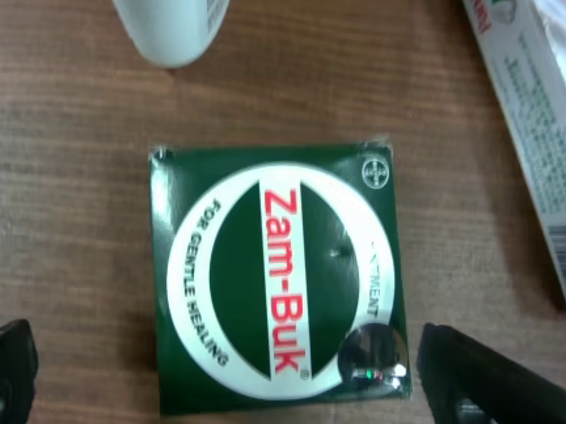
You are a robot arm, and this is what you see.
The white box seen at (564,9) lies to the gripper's right.
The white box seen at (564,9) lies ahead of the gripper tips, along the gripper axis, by 5.2 cm.
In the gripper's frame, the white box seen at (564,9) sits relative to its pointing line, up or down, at 6.8 cm up.
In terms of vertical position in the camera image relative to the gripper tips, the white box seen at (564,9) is further up.
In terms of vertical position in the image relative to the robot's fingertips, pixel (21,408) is further down.
